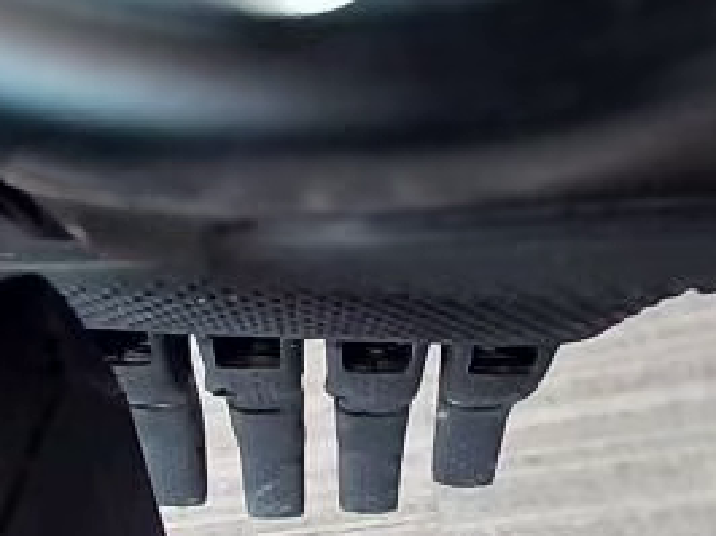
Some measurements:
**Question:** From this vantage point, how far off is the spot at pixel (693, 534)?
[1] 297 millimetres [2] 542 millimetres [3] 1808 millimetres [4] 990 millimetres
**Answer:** [2] 542 millimetres

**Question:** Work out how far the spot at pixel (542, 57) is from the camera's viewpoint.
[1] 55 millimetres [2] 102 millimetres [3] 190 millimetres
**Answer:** [1] 55 millimetres

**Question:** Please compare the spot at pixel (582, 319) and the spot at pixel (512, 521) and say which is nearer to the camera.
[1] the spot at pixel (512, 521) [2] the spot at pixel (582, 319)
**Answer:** [2] the spot at pixel (582, 319)

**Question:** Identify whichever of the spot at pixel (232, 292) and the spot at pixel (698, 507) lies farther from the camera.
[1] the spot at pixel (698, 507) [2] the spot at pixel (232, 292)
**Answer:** [1] the spot at pixel (698, 507)

